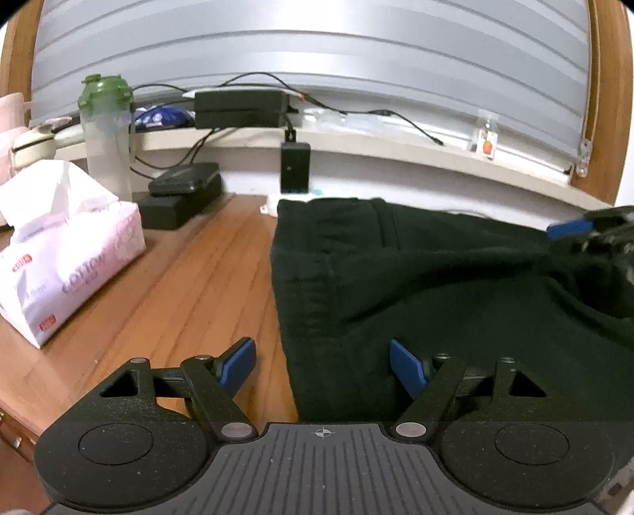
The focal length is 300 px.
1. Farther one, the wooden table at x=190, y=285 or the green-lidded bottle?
The farther one is the green-lidded bottle.
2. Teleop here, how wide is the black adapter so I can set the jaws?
Somewhere near 0.039 m.
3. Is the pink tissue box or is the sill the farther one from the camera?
The sill is deeper.
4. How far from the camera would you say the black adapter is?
Depth: 0.368 m.
